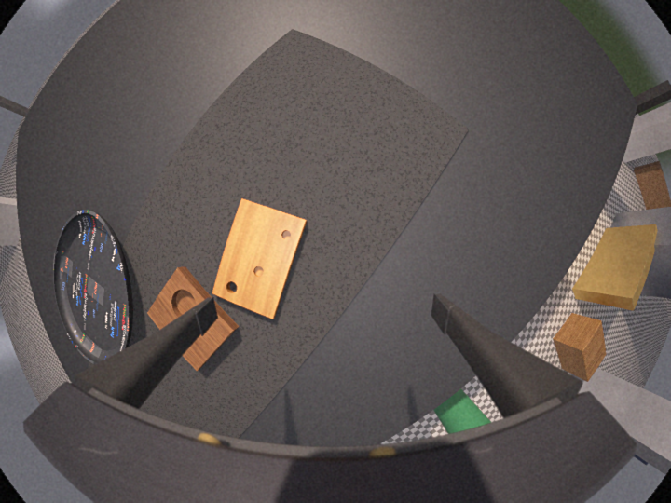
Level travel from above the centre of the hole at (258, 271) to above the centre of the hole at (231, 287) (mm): 30
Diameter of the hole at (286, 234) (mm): 8
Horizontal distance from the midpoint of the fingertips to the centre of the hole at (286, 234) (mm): 53
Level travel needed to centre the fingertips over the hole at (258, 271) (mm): 59
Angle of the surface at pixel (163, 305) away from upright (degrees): 90
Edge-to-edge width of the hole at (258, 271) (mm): 9
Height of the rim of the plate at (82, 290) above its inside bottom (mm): 17
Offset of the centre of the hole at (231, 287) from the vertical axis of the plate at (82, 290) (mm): 219
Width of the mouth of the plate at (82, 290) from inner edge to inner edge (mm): 189
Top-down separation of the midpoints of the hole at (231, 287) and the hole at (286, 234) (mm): 67
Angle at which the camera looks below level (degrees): 90
